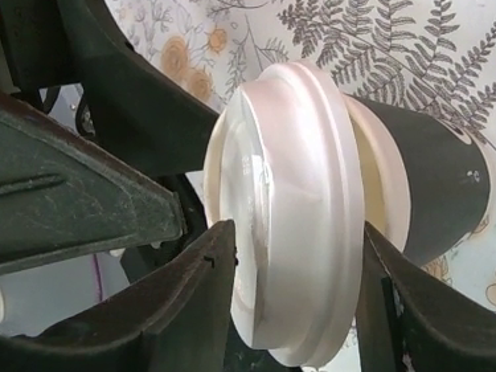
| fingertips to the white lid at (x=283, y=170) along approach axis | 8 mm |
